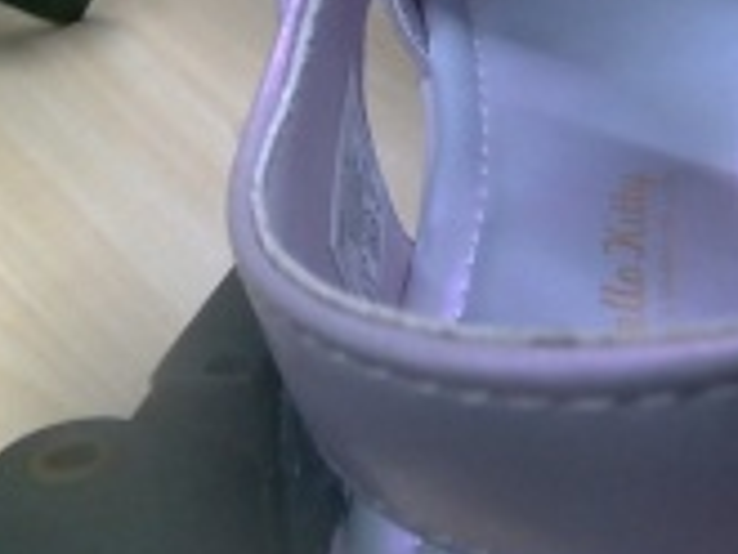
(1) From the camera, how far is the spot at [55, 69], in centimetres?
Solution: It's roughly 28.2 centimetres from the lens.
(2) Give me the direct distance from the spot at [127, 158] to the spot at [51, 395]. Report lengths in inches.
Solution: The distance is about 2.6 inches.
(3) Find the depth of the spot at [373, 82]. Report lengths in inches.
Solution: 10.1 inches, roughly.
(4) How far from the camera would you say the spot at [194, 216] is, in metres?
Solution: Close to 0.237 metres.
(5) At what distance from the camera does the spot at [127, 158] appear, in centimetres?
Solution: Looks like 25.3 centimetres.
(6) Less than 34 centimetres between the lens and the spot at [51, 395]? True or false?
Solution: True
